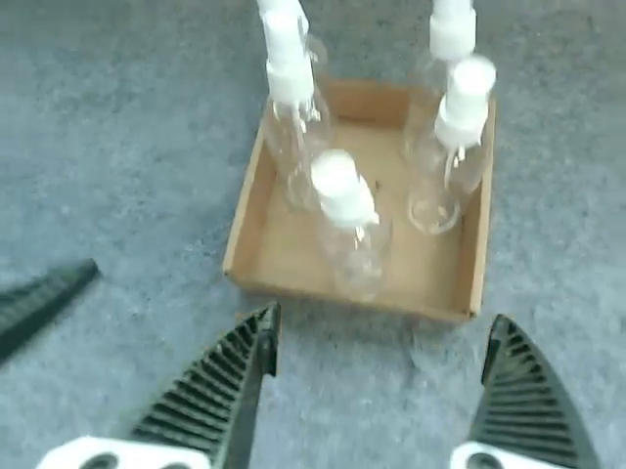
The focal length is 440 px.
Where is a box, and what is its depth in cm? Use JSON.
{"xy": [435, 273], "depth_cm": 29.4}
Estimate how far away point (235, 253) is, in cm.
27.1
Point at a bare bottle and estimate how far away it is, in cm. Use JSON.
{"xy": [298, 119], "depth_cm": 23.8}
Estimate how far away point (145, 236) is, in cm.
32.5
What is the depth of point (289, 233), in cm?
31.4
